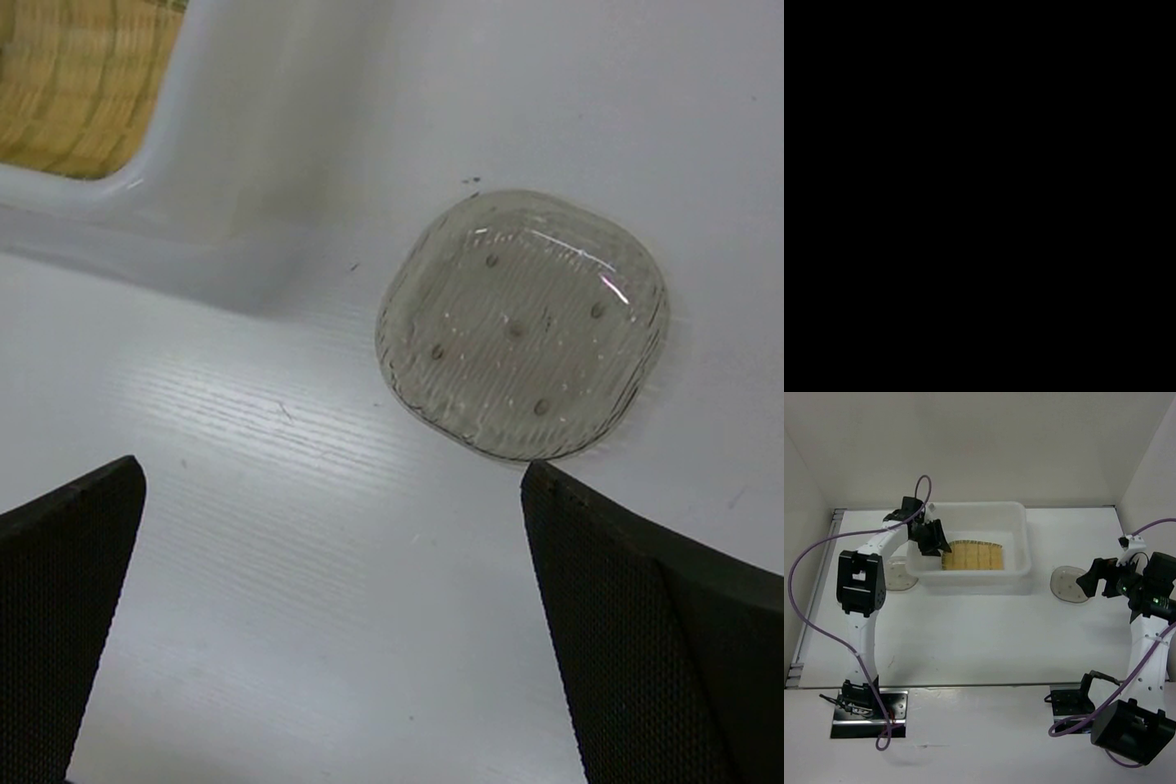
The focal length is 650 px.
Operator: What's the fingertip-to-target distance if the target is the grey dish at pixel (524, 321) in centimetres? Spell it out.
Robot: Twenty-four centimetres.
